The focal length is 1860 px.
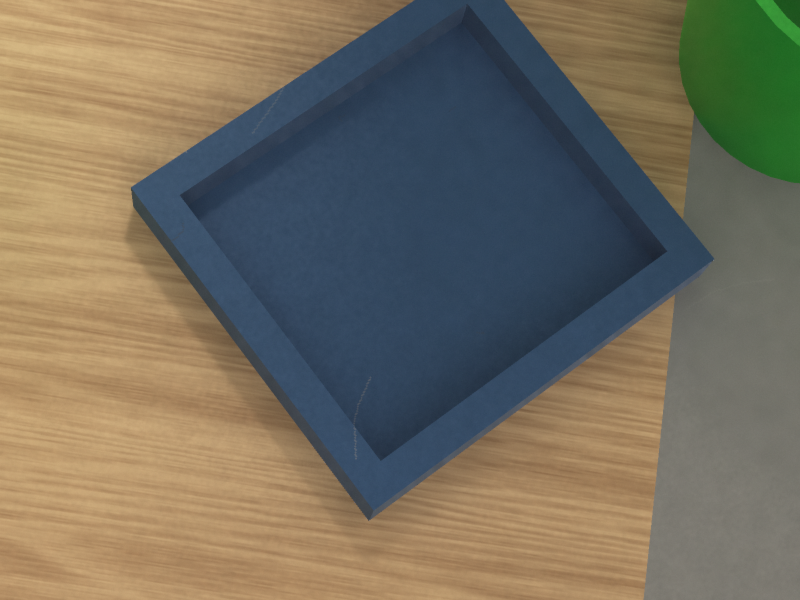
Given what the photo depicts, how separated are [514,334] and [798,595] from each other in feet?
0.290

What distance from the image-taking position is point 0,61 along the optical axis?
0.444 m

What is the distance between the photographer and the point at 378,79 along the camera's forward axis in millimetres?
448

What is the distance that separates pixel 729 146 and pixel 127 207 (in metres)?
0.145

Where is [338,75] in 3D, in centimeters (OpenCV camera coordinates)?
(-1.4, -5.3, 43.6)

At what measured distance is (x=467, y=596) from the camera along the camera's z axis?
0.419m

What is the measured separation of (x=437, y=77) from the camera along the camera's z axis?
0.450m

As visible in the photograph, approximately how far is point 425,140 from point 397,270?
33 mm

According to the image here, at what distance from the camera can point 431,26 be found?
17.40 inches

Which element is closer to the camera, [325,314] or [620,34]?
[325,314]

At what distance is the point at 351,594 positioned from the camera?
41.6 cm

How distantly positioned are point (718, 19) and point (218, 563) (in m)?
0.162

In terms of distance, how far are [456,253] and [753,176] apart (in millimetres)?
77

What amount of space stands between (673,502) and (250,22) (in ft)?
0.503

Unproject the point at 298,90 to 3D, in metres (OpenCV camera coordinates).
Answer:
(-0.024, -0.049, 0.434)

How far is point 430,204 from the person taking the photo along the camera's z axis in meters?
0.441

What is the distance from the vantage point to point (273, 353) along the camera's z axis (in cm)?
41.6

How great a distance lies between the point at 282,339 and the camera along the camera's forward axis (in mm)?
417

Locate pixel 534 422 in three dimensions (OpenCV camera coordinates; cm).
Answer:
(3.1, 2.8, 43.2)

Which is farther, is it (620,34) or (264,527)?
(620,34)
